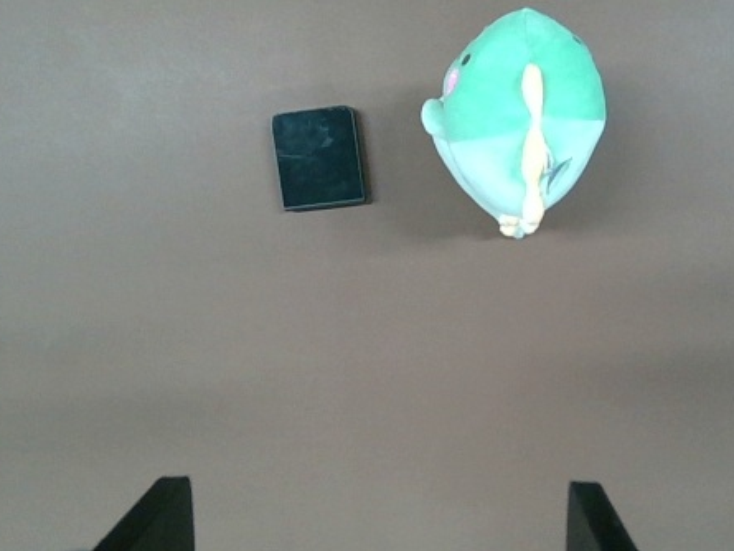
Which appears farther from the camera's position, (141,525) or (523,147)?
(523,147)

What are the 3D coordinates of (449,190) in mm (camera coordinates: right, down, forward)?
(73, -75, 555)

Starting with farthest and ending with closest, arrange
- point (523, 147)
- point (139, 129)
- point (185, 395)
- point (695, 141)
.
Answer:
point (185, 395) > point (139, 129) > point (695, 141) > point (523, 147)

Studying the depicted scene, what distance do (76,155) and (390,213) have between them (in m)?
0.29

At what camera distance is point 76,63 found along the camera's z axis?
0.58 m

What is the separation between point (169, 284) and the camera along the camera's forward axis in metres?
0.61

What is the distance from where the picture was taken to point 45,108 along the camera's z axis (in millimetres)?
592

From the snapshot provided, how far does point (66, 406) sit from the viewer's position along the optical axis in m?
0.64

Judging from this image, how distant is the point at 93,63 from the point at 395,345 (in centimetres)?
36.5

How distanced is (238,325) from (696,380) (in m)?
0.42

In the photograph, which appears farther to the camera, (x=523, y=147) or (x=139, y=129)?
(x=139, y=129)

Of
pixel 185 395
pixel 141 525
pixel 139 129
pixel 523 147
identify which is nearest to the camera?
pixel 141 525

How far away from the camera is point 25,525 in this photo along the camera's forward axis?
26.54 inches

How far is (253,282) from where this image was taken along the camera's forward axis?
0.59 metres

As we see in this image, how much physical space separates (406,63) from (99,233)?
0.32 m

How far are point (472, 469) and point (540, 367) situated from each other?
0.387 feet

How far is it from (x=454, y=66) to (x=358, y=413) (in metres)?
0.34

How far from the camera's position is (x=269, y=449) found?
24.52 inches

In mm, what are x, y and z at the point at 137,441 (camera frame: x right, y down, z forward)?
(-220, 160, 640)

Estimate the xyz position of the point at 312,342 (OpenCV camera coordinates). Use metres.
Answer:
(-0.049, 0.061, 0.598)

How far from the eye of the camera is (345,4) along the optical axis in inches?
21.24

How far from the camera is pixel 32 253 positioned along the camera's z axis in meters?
0.62

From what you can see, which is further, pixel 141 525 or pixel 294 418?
pixel 294 418
